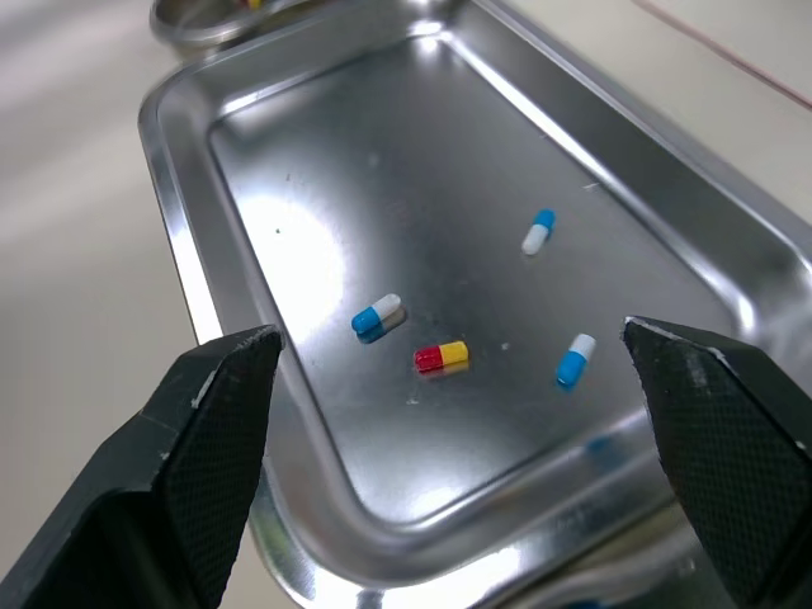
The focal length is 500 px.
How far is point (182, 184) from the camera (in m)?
0.23
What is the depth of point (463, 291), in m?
0.20
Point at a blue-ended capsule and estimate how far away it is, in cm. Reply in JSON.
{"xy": [539, 231], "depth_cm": 20.5}
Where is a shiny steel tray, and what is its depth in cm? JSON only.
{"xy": [376, 149], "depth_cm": 25.5}
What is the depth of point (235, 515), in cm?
7.5
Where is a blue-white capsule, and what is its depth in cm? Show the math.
Location: (387, 305)
Endpoints: (353, 329), (399, 298)
Apparent size = √((399 - 353)² + (329 - 298)²) = 55 px
Physical size ≈ 2.2 cm
Distance from the camera = focal length × physical size / apparent size = 500 × 2.2 / 55 = 20.0 cm
